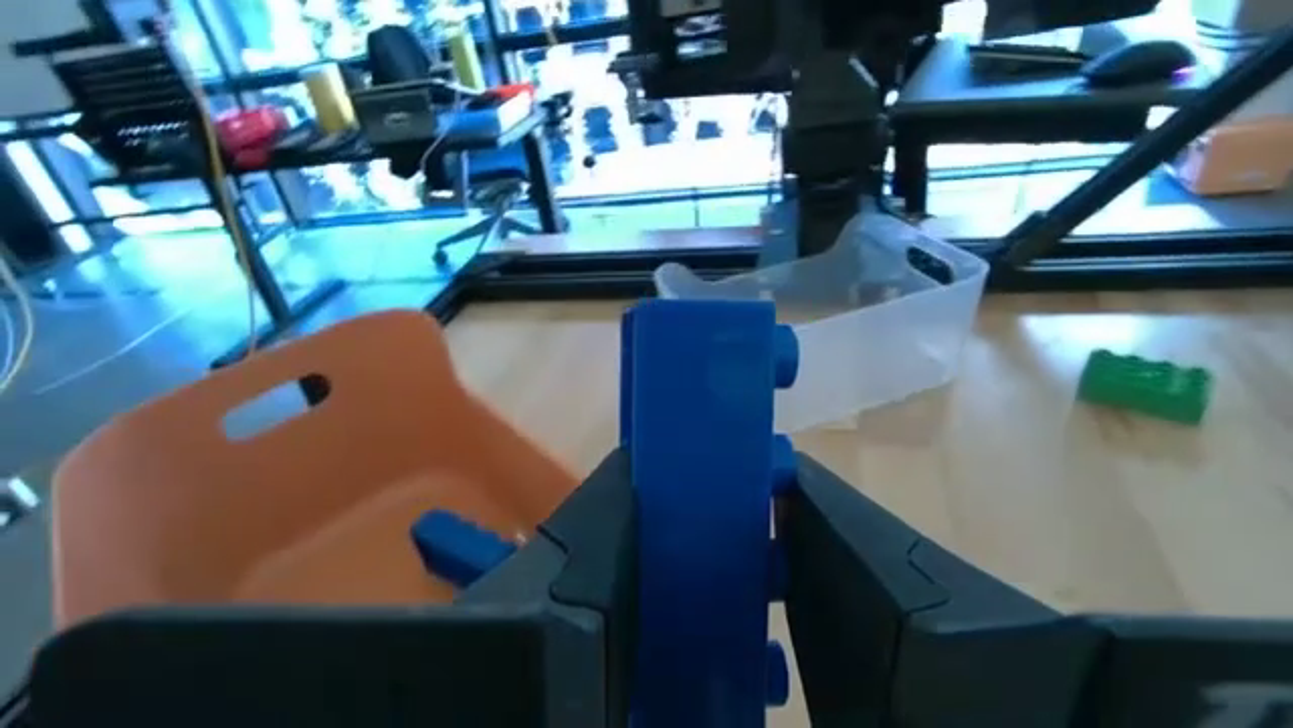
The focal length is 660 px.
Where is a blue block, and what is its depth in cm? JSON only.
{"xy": [465, 549], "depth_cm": 34.7}
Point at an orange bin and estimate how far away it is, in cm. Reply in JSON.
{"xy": [205, 518], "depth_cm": 36.0}
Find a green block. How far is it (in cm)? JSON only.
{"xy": [1160, 391], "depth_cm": 39.4}
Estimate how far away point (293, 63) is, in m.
3.33
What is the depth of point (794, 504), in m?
0.09
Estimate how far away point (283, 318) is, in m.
2.87
